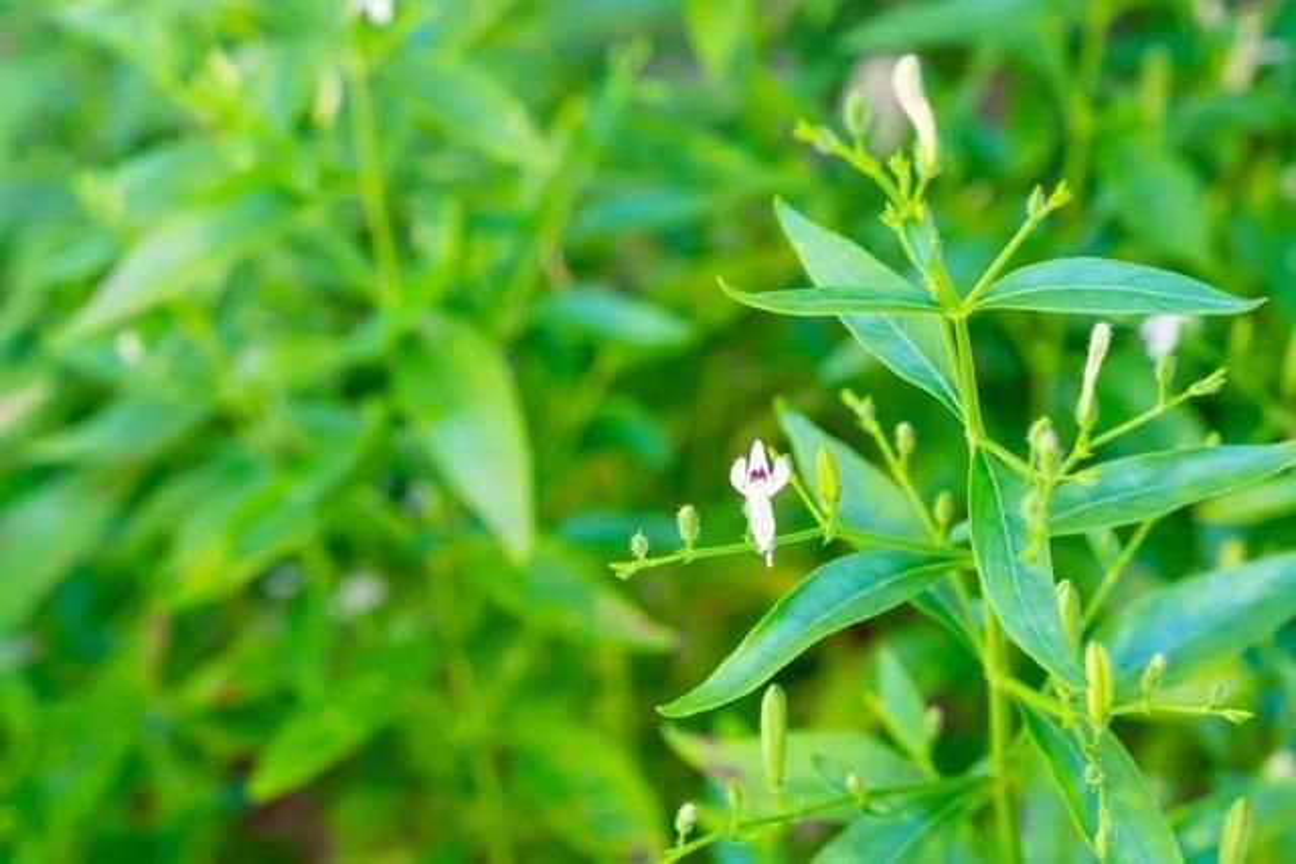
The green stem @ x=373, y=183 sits 61.0 cm from the camera.
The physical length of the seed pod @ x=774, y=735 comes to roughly 1.5 cm.
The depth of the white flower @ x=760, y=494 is 39.6 cm.
